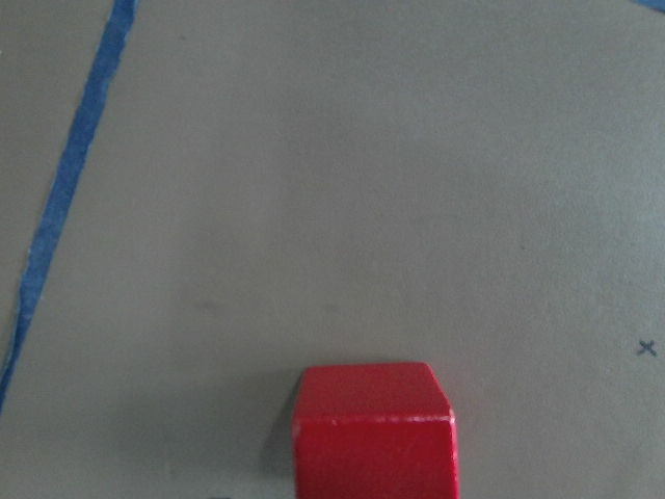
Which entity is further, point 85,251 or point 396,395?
point 85,251

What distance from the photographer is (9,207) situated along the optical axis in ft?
0.629

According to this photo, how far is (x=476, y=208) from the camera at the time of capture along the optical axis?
0.614 ft

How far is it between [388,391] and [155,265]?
0.103 m

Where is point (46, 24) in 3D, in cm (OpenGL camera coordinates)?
(-11.2, 8.7, -18.6)

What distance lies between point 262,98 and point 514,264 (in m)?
0.118

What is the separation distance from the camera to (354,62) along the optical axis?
184mm

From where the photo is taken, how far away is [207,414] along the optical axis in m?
0.197

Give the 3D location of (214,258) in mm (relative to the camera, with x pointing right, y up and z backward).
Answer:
(-48, -4, -191)

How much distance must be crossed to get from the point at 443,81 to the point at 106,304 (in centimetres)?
15.9

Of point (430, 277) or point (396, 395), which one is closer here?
point (396, 395)

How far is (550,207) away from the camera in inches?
7.34

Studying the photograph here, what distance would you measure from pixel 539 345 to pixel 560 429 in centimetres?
3.6

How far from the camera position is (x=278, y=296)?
0.192 meters

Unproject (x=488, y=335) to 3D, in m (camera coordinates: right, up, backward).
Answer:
(0.062, -0.035, -0.191)

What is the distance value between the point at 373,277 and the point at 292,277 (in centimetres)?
3.2

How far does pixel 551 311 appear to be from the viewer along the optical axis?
190 mm

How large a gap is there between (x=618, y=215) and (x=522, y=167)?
0.042m

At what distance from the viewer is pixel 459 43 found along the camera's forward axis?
182 millimetres

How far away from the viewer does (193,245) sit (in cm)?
19.1
